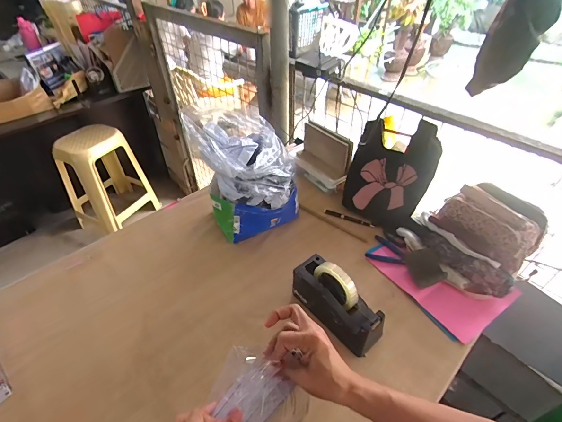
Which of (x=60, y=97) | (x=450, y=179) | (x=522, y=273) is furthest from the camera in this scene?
(x=60, y=97)

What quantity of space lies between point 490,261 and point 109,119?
8.382ft

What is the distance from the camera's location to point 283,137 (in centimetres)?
125.0

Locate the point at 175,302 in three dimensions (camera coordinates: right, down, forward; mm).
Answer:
(-252, 218, 748)

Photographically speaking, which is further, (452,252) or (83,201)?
(83,201)

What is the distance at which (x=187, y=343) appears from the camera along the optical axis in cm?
68.0

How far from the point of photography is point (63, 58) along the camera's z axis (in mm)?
2105

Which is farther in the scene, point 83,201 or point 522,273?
point 83,201

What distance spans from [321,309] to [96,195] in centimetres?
186.9

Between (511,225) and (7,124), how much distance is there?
2469 millimetres

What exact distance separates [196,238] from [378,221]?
1.721 feet

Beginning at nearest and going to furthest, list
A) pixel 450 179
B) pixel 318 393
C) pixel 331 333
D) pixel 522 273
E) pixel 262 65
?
pixel 318 393, pixel 331 333, pixel 522 273, pixel 450 179, pixel 262 65

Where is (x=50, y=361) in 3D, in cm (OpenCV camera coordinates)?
(-47.9, 31.3, 64.9)

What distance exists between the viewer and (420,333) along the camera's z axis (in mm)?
683

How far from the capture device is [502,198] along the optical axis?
793 mm

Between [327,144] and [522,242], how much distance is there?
57.2cm

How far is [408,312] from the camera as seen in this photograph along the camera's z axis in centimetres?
71.3

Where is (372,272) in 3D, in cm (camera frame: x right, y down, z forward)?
(22.9, 15.6, 78.7)

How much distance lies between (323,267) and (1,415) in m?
0.661

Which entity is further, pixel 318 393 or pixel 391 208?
pixel 391 208

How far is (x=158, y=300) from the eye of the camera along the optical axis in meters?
0.747

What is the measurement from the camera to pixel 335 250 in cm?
84.6

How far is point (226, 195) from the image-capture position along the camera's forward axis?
2.470 ft
